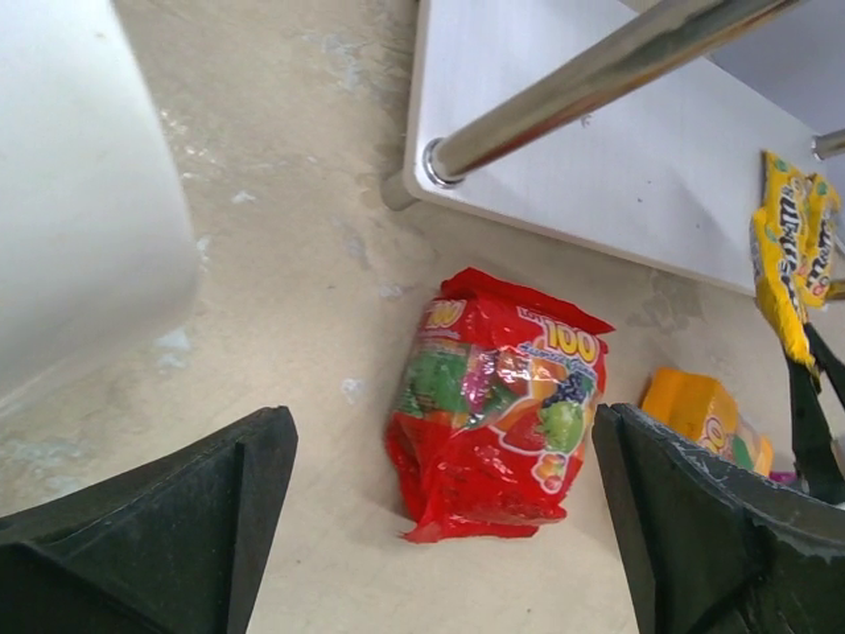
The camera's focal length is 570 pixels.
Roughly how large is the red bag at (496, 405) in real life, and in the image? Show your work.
Real size ≈ 17.5 cm
Opposite edges: (456, 535), (533, 289)
Size in the image = √((533 − 456)² + (535 − 289)²) = 258 px
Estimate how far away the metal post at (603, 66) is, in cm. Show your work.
Real size ≈ 2.2 cm
Opposite edges: (593, 46), (619, 96)
Size in the image = √((619 − 593)² + (96 − 46)²) = 56 px
Depth = focal length × real size / size in the image = 570 × 2.2 / 56 = 22.4 cm
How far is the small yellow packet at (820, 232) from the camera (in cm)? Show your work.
Real size ≈ 12.4 cm
Opposite edges: (813, 307), (826, 181)
Size in the image = √((826 − 813)² + (307 − 181)²) = 127 px
Depth = focal length × real size / size in the image = 570 × 12.4 / 127 = 55.7 cm
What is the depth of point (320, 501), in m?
0.34
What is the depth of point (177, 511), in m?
0.09
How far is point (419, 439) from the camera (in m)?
0.34
